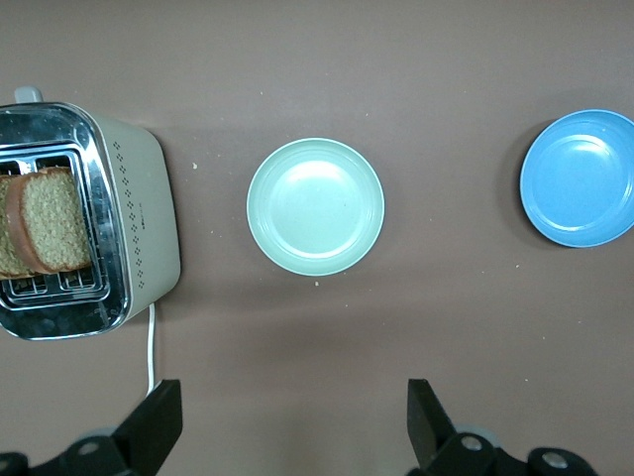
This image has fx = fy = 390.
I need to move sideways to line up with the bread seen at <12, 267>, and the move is 30.7 cm to the left.
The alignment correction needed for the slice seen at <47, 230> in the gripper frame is 26.0 cm to the left and 5.5 cm up.
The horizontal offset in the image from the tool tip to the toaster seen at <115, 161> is 21.1 cm to the left.
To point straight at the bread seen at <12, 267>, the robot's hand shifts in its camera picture up.
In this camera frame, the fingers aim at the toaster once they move up.
